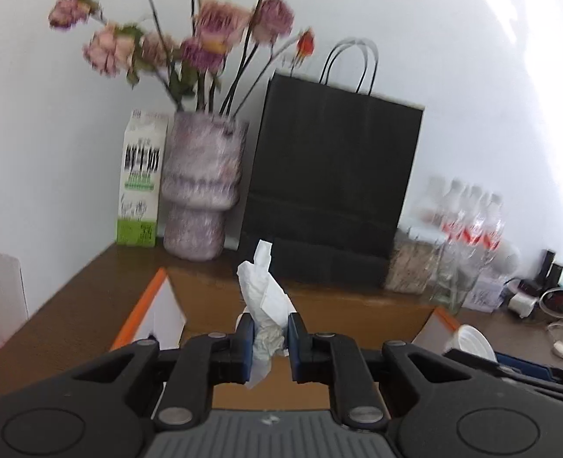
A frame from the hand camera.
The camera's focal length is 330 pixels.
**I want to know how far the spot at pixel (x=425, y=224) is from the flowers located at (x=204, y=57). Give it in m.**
around 0.497 m

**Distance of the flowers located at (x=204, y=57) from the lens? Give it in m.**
around 0.377 m

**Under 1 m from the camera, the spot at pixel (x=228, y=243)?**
yes

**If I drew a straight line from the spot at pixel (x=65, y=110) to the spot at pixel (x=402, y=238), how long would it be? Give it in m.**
around 0.729 m

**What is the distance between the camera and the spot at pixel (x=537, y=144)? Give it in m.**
around 0.609 m

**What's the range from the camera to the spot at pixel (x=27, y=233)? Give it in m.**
around 0.623 m

